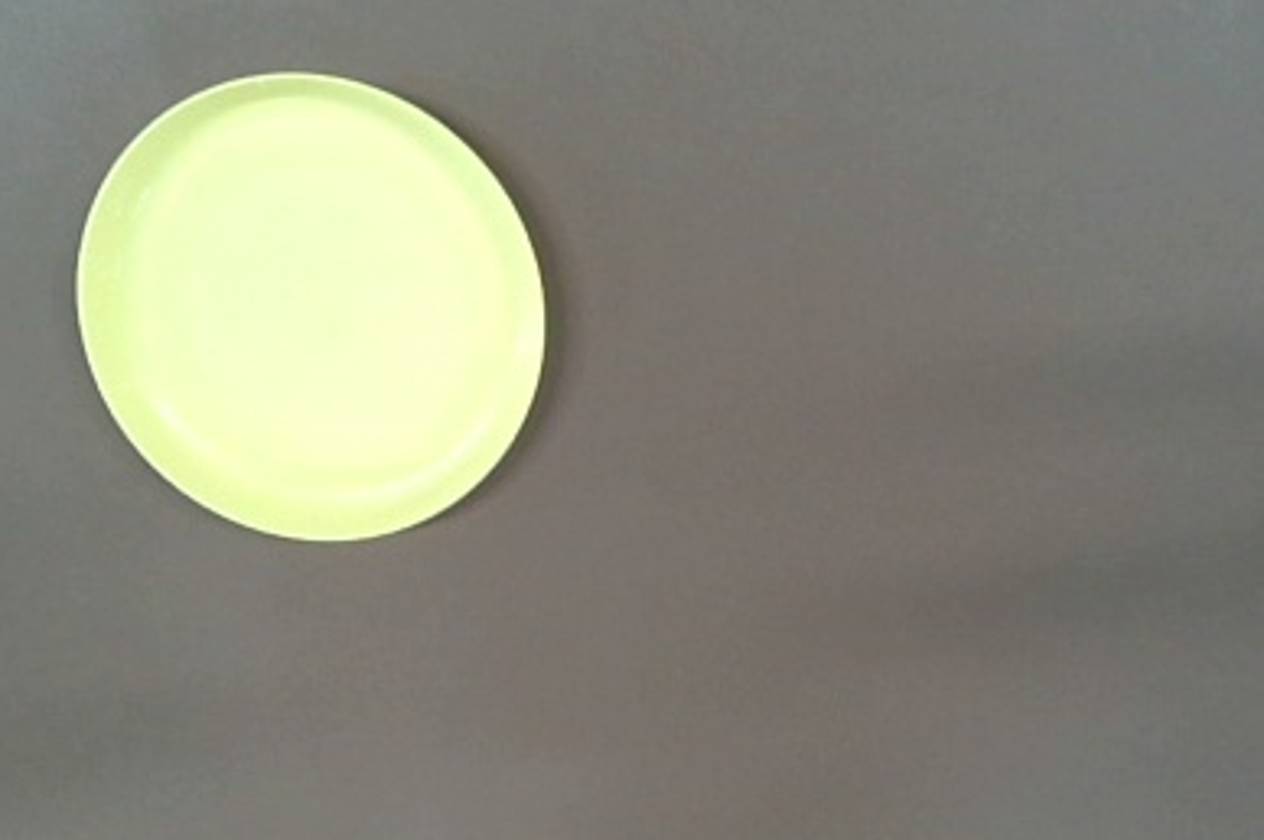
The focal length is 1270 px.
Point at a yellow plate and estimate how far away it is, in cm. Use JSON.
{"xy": [311, 307], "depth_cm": 50.9}
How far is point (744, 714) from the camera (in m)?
0.587
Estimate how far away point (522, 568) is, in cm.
55.8
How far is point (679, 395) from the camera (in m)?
0.531
